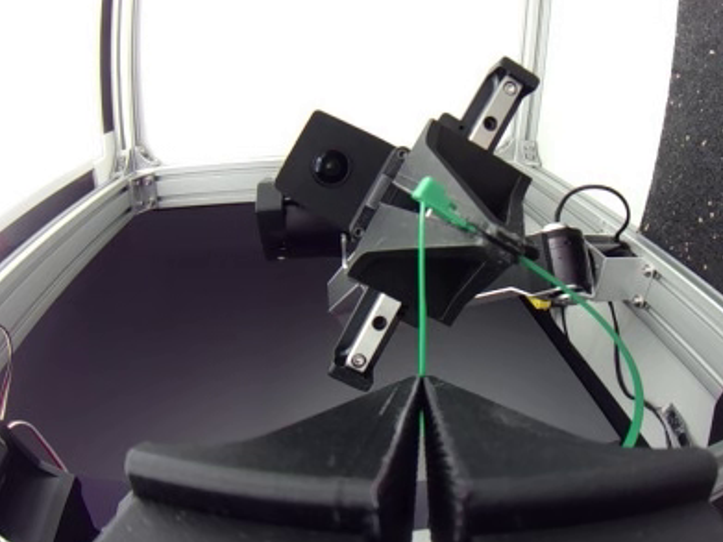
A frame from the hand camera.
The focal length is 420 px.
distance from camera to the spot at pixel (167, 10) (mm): 597
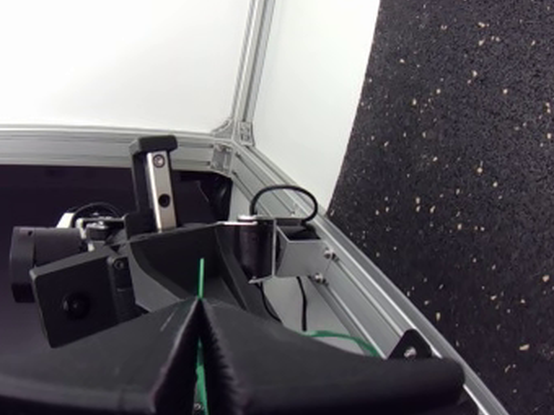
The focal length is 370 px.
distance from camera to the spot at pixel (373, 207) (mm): 444
